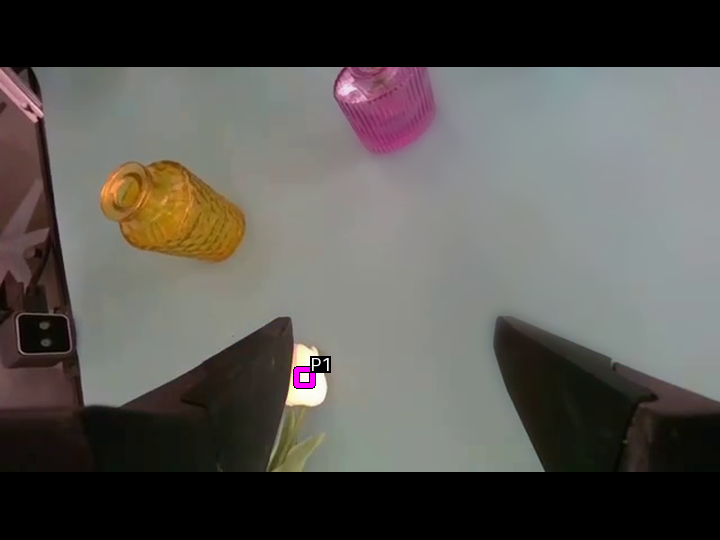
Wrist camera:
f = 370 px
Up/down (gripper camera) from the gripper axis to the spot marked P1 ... down
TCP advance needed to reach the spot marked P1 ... 0.131 m
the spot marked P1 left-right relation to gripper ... left
